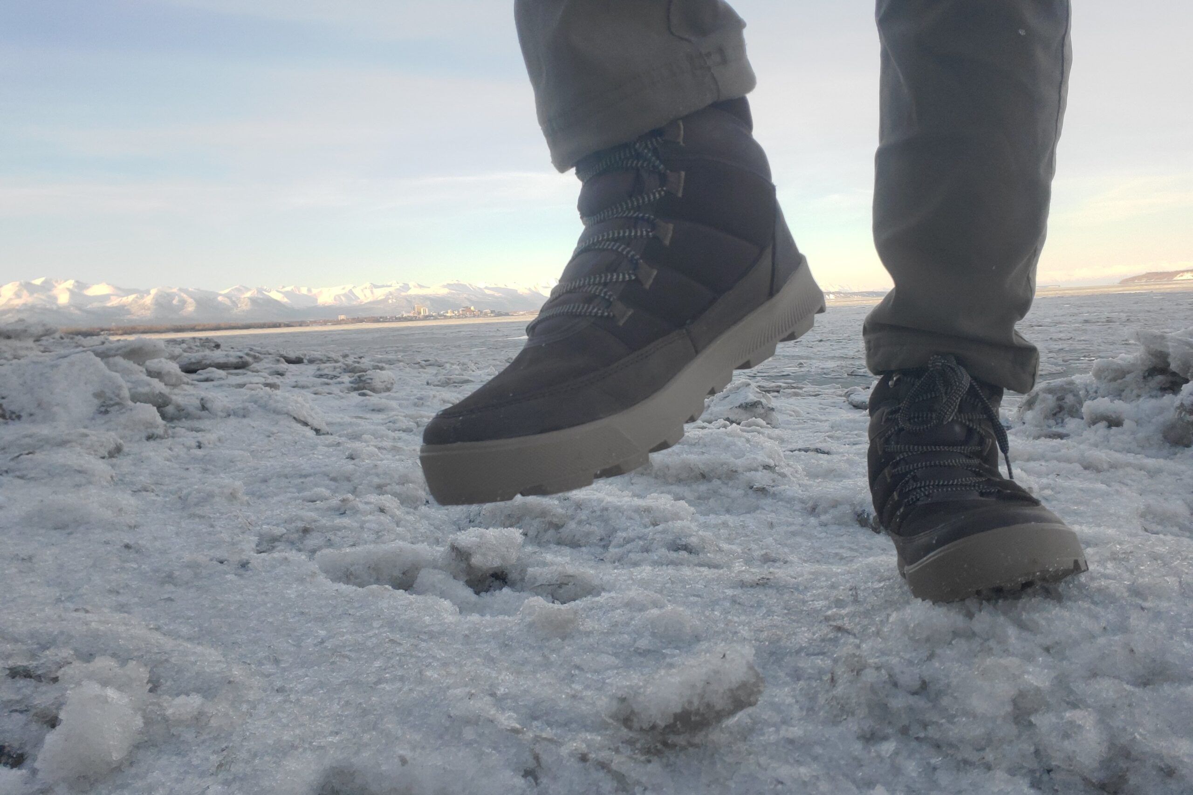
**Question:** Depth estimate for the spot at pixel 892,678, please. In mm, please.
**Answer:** approx. 435 millimeters

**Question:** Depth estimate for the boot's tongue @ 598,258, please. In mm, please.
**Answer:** approx. 593 millimeters

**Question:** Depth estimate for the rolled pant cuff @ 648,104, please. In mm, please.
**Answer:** approx. 563 millimeters

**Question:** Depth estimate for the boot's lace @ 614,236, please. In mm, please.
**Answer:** approx. 592 millimeters

